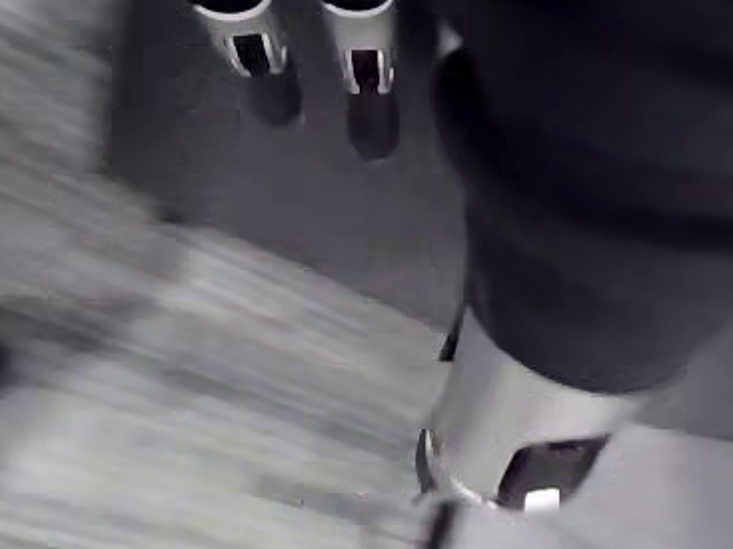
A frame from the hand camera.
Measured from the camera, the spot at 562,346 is 64 mm away.
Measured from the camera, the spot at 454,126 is 63 mm away.
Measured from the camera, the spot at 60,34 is 546 mm away.
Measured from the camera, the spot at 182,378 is 602 mm away.
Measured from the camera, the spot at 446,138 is 64 mm away.
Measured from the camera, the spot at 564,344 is 64 mm away.
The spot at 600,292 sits 58 mm from the camera.
